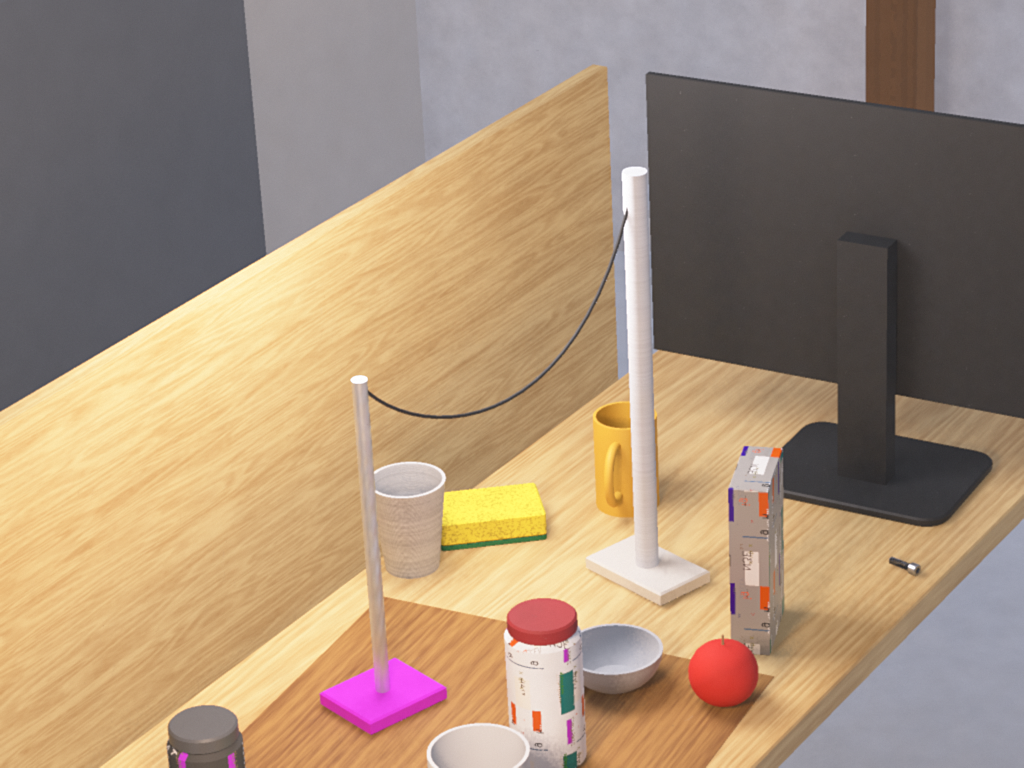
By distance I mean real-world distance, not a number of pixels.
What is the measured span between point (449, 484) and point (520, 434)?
0.152m

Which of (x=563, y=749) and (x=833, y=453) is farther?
(x=833, y=453)

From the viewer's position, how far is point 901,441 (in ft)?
10.616

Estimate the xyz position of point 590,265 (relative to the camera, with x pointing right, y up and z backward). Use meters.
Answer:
(0.095, 0.144, -3.643)

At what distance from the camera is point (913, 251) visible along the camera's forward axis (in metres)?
3.047

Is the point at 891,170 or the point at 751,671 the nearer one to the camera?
the point at 751,671

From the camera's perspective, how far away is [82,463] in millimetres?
2885

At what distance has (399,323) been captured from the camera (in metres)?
3.309

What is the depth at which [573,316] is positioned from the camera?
11.919ft

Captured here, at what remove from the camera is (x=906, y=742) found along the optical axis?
3979 millimetres

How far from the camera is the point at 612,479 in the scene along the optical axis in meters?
3.075

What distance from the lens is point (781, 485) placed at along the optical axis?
2.872m

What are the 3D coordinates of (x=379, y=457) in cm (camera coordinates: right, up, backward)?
(-14.7, -8.2, -332.9)

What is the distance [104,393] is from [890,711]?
153.1 cm

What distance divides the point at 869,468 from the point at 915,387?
4.02 inches

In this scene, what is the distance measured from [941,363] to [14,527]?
37.78 inches

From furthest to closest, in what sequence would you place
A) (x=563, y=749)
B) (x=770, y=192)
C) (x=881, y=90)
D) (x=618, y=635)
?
(x=881, y=90), (x=770, y=192), (x=618, y=635), (x=563, y=749)
